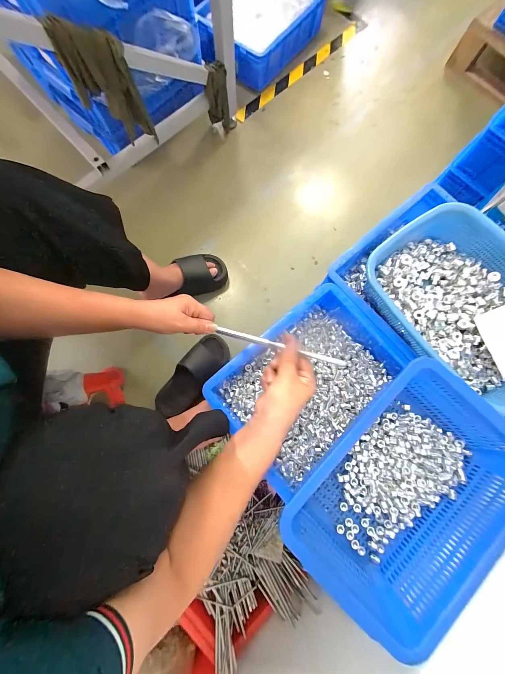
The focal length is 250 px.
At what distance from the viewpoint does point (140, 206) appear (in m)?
0.781

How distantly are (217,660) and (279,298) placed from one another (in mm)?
808

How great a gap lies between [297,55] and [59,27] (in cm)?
88.2

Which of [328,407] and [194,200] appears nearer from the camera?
[328,407]

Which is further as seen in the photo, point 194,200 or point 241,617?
point 194,200

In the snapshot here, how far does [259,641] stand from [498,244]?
0.896 m

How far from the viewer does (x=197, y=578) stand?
25.9 cm

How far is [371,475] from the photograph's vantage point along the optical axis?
0.397 m

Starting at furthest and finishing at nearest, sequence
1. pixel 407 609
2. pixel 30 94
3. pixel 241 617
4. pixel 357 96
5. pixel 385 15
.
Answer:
pixel 385 15
pixel 357 96
pixel 30 94
pixel 241 617
pixel 407 609

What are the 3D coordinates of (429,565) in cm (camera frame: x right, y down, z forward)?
(24.6, 31.7, 34.5)

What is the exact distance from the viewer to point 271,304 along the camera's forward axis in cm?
78.0

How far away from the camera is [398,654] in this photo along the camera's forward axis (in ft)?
0.944

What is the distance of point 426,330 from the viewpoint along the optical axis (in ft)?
1.498

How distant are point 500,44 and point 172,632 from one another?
6.478 ft

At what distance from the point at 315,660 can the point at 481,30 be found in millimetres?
1774

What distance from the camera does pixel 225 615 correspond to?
0.514 meters

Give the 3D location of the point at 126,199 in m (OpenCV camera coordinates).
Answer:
(-0.389, -0.423, 0.766)

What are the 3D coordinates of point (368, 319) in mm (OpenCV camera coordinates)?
(208, -32, 447)

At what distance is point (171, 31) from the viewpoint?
0.652 metres

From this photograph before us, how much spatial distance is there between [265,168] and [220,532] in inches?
39.60

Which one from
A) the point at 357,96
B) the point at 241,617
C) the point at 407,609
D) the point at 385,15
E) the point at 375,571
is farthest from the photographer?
the point at 385,15

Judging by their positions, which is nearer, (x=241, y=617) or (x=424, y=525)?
(x=424, y=525)

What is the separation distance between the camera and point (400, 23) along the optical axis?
0.967m
